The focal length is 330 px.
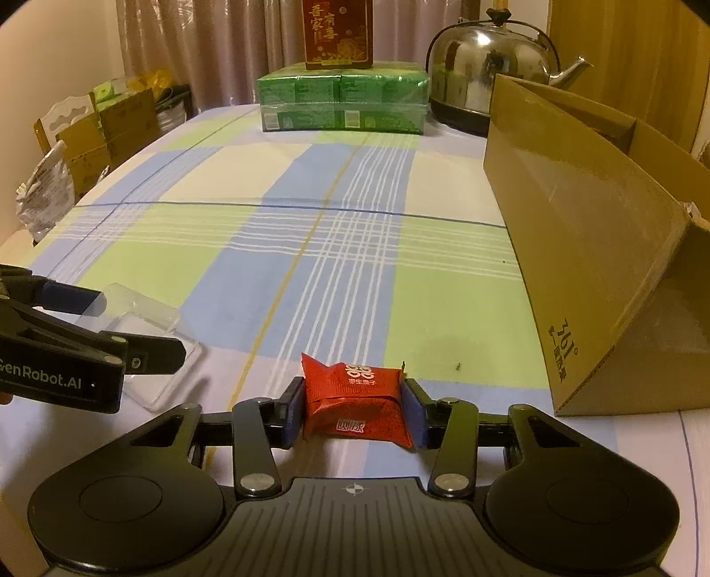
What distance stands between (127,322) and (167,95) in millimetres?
1523

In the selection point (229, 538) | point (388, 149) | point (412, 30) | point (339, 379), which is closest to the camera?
point (229, 538)

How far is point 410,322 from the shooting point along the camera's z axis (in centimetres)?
20.8

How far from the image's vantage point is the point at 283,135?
462mm

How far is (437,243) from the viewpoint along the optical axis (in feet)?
0.87

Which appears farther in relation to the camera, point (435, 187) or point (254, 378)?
point (435, 187)

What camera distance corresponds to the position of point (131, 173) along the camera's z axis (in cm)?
41.6

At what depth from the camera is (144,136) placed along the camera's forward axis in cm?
102.9

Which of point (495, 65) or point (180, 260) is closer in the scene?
point (180, 260)

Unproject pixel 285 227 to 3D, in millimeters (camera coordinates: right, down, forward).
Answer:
(-60, -71, 285)

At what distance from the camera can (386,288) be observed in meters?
0.23

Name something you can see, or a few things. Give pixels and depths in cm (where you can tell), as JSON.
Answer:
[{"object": "red packet", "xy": [355, 399], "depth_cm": 12.8}, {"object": "red carton", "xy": [337, 31], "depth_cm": 38.8}, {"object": "clear box", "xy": [147, 328]}]

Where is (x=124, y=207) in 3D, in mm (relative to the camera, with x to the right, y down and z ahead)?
(-294, -127, 338)

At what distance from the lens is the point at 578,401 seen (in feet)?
0.46

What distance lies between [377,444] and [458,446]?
0.08 m

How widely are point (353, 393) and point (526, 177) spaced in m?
0.22

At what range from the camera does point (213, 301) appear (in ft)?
0.73

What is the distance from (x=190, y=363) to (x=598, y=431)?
248mm
